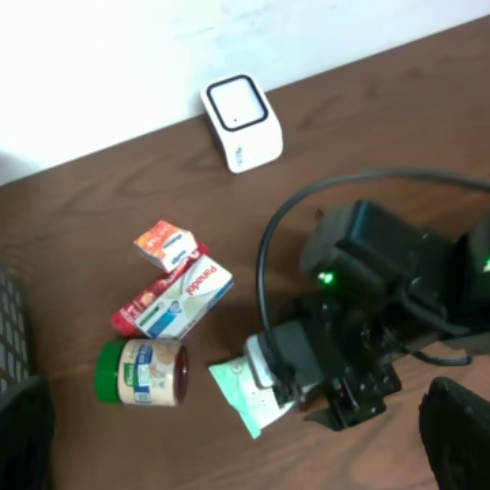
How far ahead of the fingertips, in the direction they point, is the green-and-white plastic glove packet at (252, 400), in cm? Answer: About 27.6 cm.
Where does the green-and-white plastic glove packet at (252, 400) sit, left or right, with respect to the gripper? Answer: The green-and-white plastic glove packet at (252, 400)? right.
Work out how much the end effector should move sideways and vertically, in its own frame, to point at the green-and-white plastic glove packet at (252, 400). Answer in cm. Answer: The gripper should go 1.9 cm right and 28.1 cm down.
